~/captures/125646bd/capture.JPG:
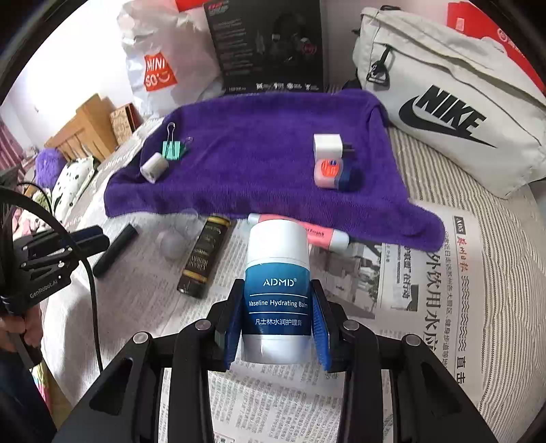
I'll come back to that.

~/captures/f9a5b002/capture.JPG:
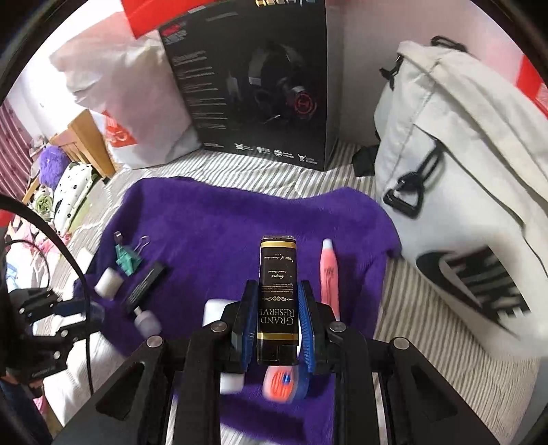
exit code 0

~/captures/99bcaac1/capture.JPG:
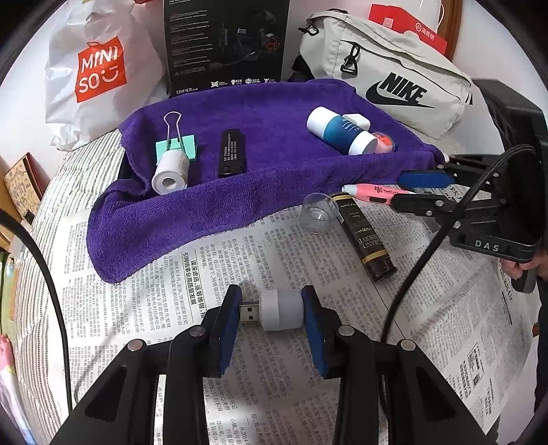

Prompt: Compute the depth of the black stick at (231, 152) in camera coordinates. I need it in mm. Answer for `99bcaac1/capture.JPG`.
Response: That's 178 millimetres.

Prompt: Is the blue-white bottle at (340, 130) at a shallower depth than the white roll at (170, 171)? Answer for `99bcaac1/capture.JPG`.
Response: no

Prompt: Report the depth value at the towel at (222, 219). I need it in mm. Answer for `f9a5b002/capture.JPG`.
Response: It's roughly 237 millimetres from the lens.

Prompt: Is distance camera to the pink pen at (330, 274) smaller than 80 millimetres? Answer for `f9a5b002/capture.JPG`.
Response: no

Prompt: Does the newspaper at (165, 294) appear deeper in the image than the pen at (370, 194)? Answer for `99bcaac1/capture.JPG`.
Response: no

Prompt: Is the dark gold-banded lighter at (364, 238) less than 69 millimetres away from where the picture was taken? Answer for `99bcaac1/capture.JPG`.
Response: no

